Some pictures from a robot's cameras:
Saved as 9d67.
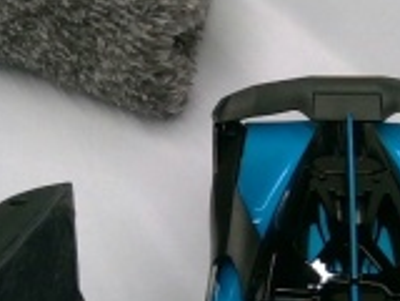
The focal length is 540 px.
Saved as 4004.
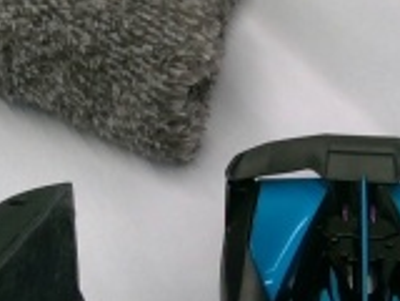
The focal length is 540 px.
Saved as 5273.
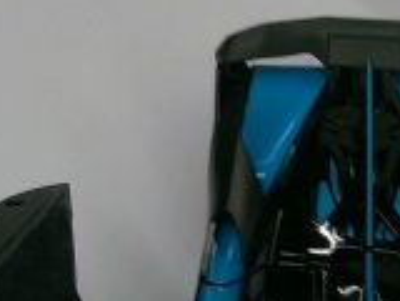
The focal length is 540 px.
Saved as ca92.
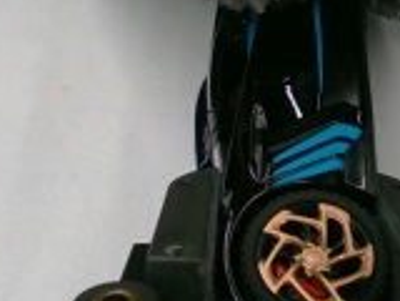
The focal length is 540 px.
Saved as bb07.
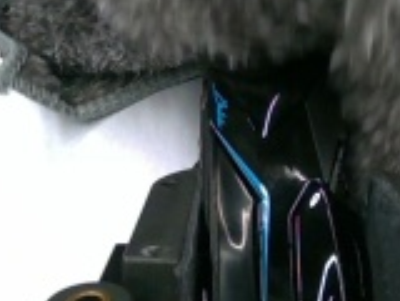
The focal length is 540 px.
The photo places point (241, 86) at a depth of 4.1 inches.
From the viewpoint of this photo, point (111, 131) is 7.1 inches away.
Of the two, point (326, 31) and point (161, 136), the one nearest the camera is point (326, 31).
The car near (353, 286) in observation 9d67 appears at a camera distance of 4.2 inches.
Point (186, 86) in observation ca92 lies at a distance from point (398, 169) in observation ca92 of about 2.8 inches.
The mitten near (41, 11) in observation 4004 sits 7.1 inches from the camera.
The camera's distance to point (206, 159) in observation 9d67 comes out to 6.6 inches.
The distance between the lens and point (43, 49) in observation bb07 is 6.5 inches.
